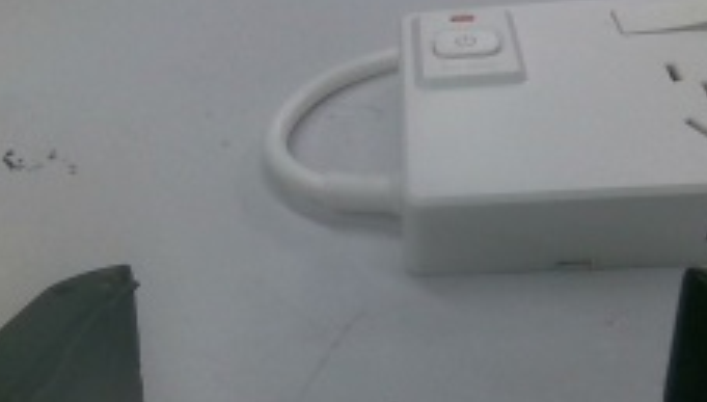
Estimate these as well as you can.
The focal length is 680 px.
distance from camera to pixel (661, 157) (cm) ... 15.6
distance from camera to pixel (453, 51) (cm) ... 19.1
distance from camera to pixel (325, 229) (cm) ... 18.4
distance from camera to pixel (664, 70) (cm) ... 17.9
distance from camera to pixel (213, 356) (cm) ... 15.7
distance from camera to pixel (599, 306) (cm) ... 15.6
